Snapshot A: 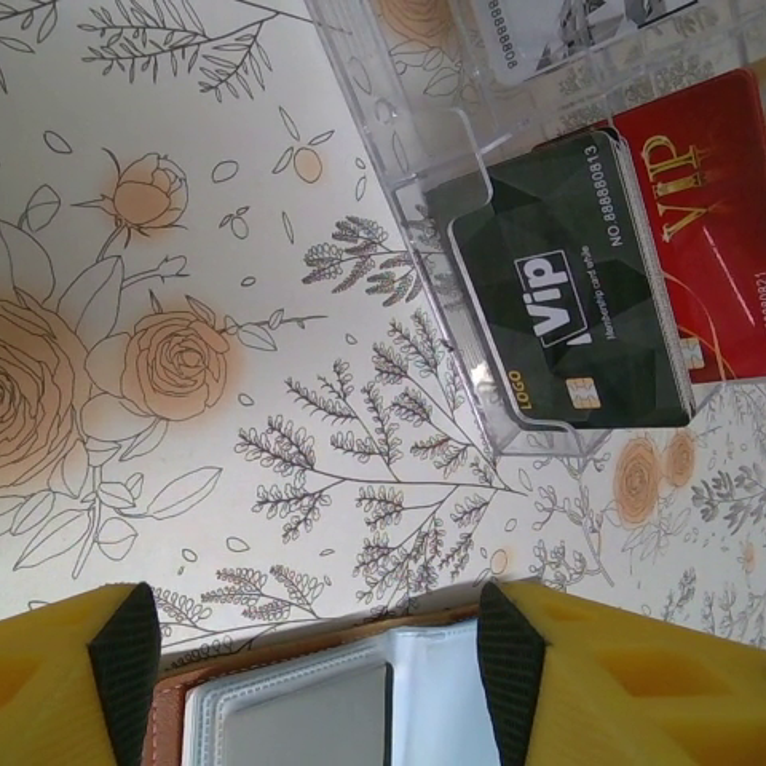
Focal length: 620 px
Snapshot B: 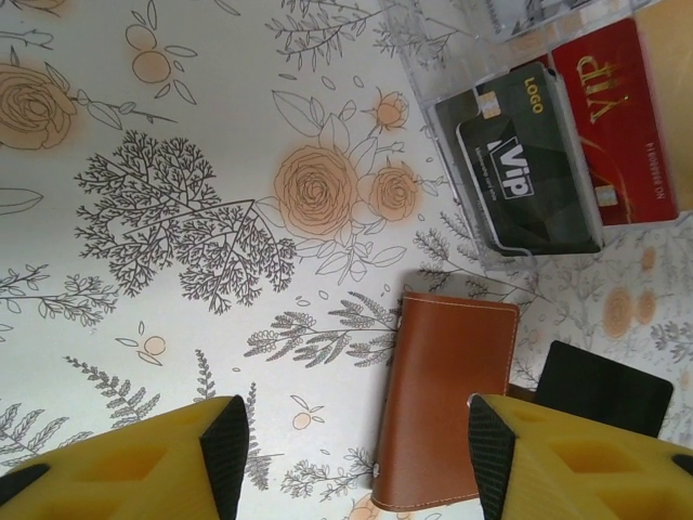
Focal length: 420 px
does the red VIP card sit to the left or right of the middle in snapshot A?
right

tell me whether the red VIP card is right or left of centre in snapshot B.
right

